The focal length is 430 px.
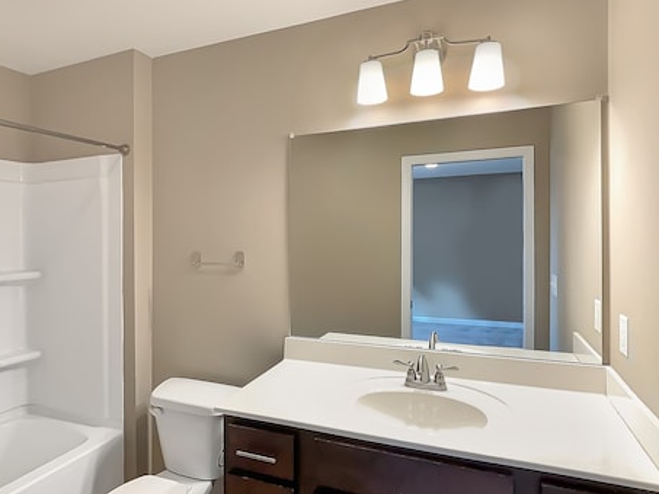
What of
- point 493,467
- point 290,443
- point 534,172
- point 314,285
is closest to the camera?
point 493,467

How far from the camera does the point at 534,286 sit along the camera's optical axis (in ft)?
5.32

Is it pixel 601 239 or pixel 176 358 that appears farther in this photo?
pixel 176 358

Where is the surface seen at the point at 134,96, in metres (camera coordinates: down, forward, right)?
(-0.75, 2.17, -0.98)

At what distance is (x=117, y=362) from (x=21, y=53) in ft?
5.43

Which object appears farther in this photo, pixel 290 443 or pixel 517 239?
pixel 517 239

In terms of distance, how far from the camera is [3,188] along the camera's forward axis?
7.44 ft

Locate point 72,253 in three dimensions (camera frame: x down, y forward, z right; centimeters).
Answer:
(4, 224, -137)

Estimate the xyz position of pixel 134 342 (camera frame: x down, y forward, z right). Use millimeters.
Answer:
(484, 2124, -988)

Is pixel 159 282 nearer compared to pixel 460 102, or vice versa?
pixel 460 102

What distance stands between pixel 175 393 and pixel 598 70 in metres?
2.06

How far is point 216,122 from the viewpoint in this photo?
2.12 meters

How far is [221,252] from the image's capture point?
210 centimetres

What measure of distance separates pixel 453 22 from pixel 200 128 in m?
1.23

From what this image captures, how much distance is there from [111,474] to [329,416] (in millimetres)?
1412

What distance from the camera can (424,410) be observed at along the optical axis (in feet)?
5.12

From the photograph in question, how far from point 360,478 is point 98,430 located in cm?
154

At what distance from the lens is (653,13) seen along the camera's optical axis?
1.14m

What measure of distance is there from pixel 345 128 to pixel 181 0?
837 millimetres

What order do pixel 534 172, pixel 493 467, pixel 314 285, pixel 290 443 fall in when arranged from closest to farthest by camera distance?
1. pixel 493 467
2. pixel 290 443
3. pixel 534 172
4. pixel 314 285

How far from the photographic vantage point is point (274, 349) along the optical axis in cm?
200

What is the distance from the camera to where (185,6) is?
1.82 meters

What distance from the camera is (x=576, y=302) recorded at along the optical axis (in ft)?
5.12
